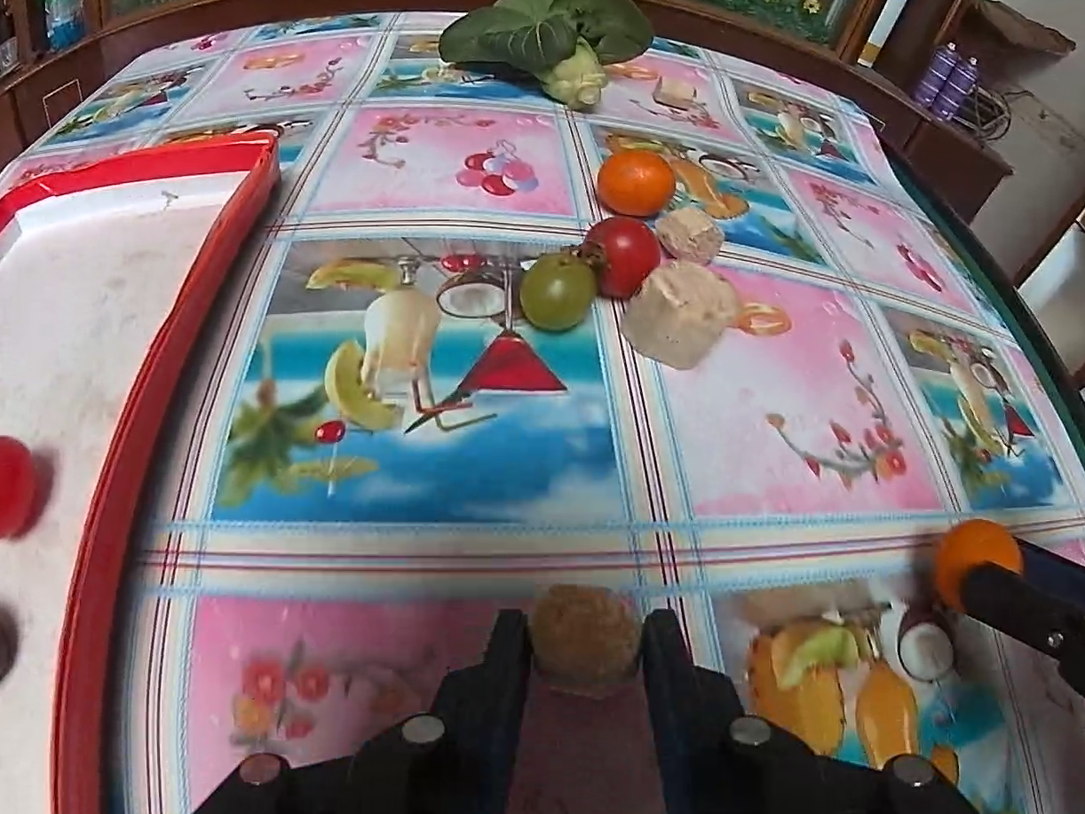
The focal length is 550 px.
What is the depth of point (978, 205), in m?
1.123
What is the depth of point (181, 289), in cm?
12.4
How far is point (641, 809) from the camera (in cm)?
11.7
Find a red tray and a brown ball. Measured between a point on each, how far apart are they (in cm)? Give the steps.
Red tray: pixel (175, 336), depth ≈ 12.4 cm
Brown ball: pixel (583, 635), depth ≈ 11.0 cm
Difference in the image plane ≈ 14.2 cm
Depth difference = 12.4 − 11.0 = 1.4 cm
Total distance = √(difference in the image plane² + depth difference²) = √(14.2² + 1.4²) = 14.3 cm
